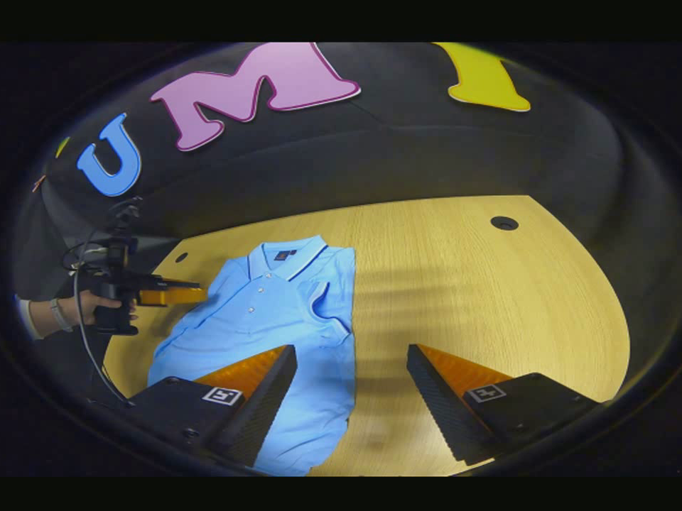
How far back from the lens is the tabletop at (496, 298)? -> Maybe 22.9 cm.
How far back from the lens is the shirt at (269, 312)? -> Maybe 31.5 cm.
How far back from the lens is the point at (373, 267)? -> Maybe 33.6 cm.
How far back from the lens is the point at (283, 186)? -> Maybe 45.3 cm.
